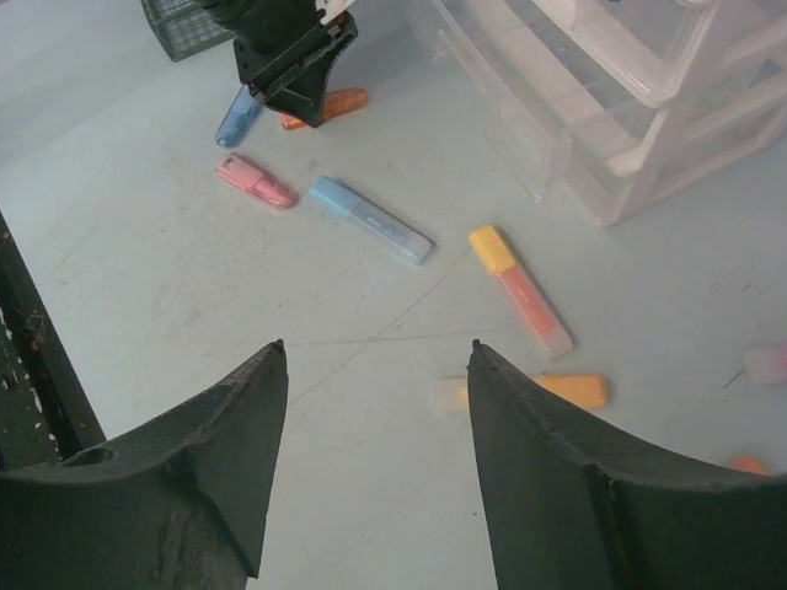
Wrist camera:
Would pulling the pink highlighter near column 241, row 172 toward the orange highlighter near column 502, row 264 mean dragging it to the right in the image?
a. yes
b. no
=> a.
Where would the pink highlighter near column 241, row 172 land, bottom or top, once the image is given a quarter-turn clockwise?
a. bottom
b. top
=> b.
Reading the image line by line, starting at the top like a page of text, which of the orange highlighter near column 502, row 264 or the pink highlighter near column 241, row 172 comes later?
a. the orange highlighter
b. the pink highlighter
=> a.
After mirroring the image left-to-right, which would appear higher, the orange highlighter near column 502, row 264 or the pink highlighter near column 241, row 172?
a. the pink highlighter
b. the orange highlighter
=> a.
